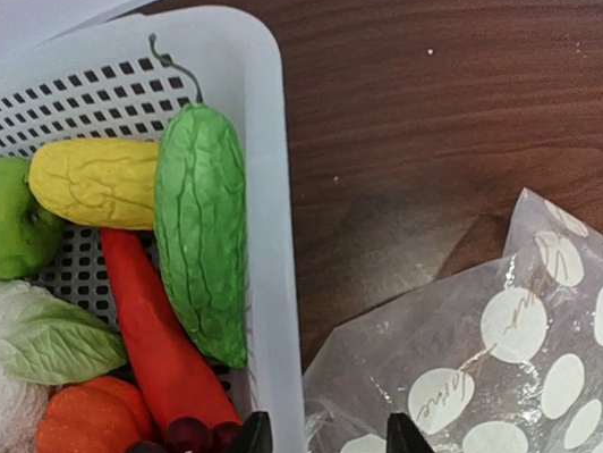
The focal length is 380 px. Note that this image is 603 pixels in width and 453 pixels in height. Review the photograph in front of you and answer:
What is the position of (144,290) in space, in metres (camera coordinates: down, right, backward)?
(0.032, -0.082, -0.185)

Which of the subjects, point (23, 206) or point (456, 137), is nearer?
point (23, 206)

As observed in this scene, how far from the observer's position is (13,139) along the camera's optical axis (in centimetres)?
18.9

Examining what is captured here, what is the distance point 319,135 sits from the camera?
0.781ft

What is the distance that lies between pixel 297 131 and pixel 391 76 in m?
0.077

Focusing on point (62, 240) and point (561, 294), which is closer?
point (561, 294)

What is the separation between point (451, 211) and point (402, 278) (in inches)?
2.02

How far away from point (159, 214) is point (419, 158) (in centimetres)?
15.8

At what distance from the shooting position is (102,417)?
0.462ft

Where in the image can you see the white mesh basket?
[264,176]

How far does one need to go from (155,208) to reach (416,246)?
14.4cm

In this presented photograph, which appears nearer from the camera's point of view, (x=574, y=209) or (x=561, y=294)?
(x=561, y=294)

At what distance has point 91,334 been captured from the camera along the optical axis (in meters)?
0.171

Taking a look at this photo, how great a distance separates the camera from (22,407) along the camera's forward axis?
135mm

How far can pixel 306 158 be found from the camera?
0.235 m

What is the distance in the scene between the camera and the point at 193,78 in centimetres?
16.0

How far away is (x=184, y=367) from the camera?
0.550 feet

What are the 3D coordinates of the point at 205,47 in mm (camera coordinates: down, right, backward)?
(-74, -40, -143)
